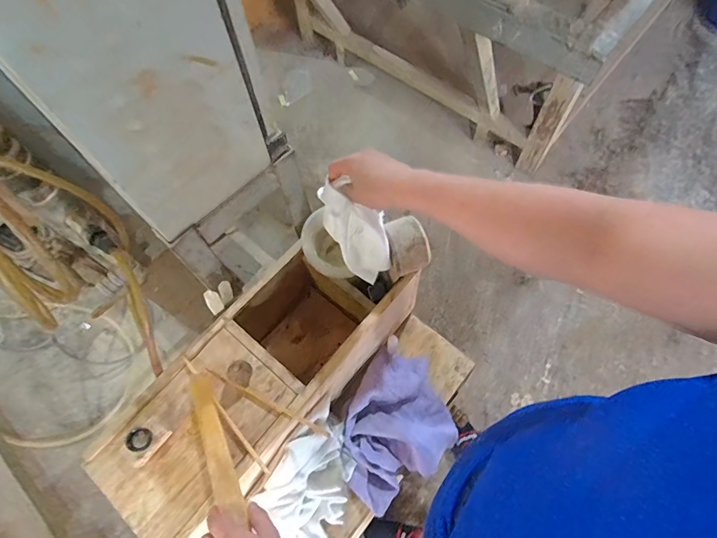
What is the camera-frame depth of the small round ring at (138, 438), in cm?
55.4
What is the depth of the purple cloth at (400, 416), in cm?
71.9
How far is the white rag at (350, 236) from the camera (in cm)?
59.5
